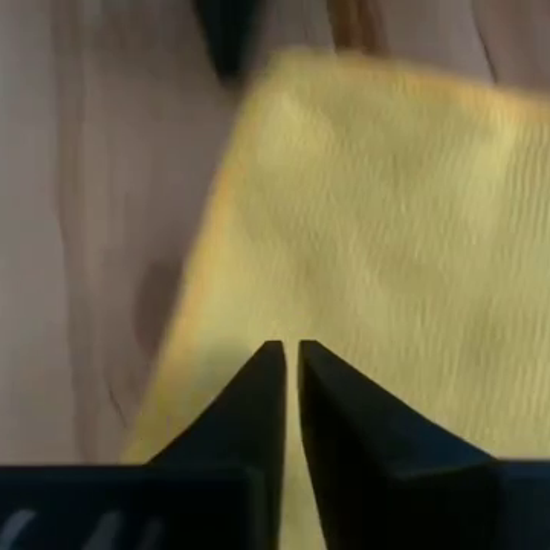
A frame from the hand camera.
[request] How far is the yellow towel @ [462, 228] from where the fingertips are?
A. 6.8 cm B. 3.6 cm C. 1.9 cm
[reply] A. 6.8 cm
